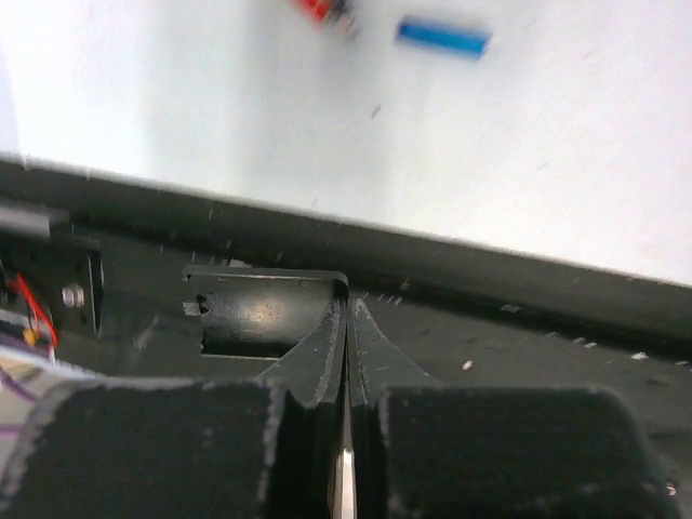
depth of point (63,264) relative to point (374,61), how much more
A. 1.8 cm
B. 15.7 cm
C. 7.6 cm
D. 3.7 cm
C. 7.6 cm
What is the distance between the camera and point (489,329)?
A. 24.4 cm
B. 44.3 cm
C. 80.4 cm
A. 24.4 cm
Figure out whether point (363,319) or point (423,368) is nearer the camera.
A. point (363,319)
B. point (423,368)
A. point (363,319)
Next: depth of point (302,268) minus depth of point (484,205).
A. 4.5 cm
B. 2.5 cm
A. 4.5 cm
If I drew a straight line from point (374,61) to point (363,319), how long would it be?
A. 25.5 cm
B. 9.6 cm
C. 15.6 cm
C. 15.6 cm
